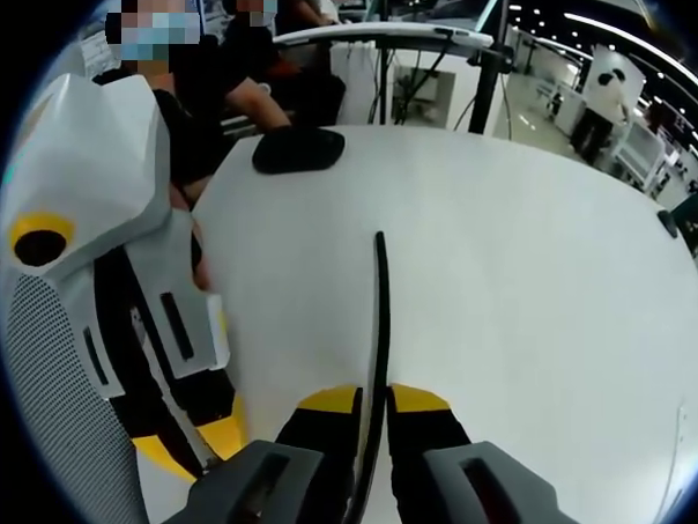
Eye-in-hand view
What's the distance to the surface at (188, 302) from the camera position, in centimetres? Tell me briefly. The surface at (188, 302) lies at roughly 7.7 centimetres from the camera.
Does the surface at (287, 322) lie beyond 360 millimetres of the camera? No.
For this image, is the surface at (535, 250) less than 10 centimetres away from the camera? No.
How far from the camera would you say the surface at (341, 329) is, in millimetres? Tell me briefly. Measured from the camera, the surface at (341, 329) is 142 millimetres away.
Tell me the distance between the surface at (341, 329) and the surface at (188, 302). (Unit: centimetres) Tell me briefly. The distance from the surface at (341, 329) to the surface at (188, 302) is 8.9 centimetres.
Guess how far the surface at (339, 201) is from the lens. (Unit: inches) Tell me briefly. The z-distance from the camera to the surface at (339, 201) is 8.0 inches.
